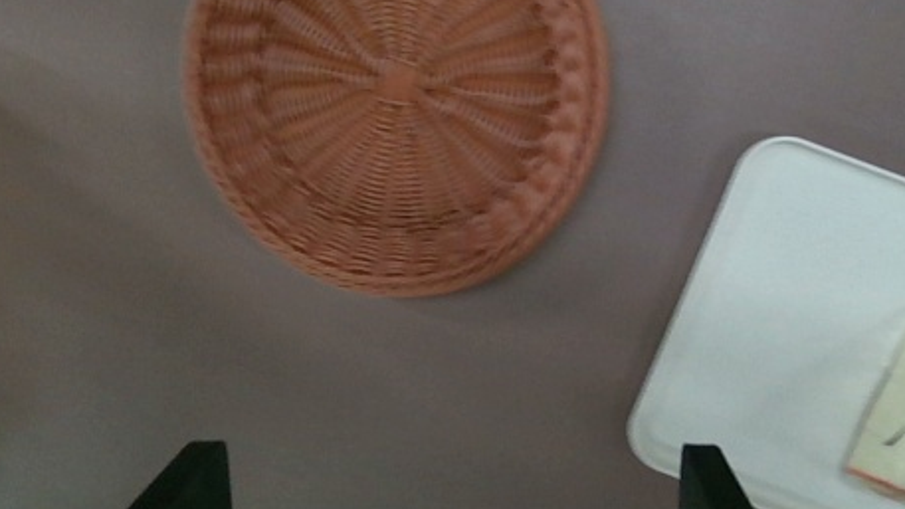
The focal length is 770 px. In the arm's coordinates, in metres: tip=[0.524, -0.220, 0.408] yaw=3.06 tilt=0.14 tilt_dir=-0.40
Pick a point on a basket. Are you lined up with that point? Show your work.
Basket: at (397, 72)
Going straight down, the gripper lands at: (572, 210)
Offset right in the image ≈ -0.125 m
Offset up in the image ≈ 0.101 m
Image right, in the arm's axes = (cos(yaw), sin(yaw)) = (cos(3.06), sin(3.06)) = (-0.997, 0.082)
Image up, in the arm's axes = (-sin(yaw), cos(yaw)) = (-0.082, -0.997)
Move = offset right × image right + offset up × image up = -0.125 × (-0.997, 0.082) + 0.101 × (-0.082, -0.997) = (0.116, -0.111) m
New position = tip + move = (0.524, -0.220) + (0.116, -0.111) = (0.640, -0.331) m
Length of the move = √(0.116² + (-0.111)²) = 0.161 m
Lined up (within 0.02 m)? 0.161 ≥ 0.02, so no
